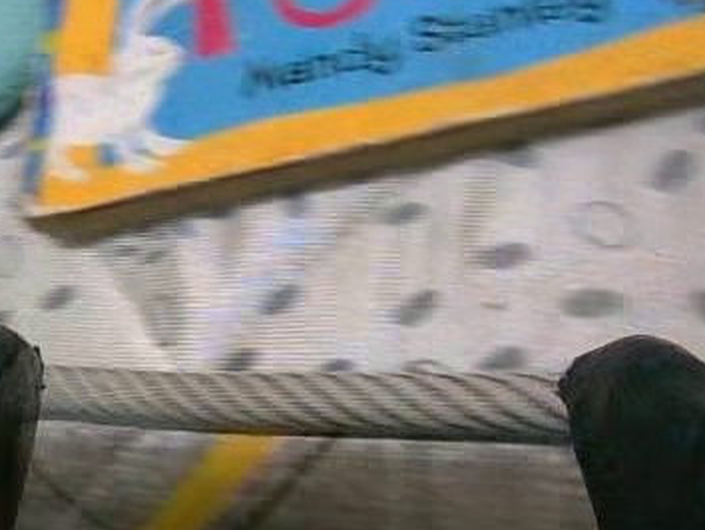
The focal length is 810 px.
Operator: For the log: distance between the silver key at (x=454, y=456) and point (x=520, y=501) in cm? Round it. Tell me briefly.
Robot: I don't see the silver key anywhere in the frame.
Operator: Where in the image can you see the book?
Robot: (x=401, y=4)
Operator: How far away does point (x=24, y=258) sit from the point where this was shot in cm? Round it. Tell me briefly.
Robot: Approximately 18 cm.
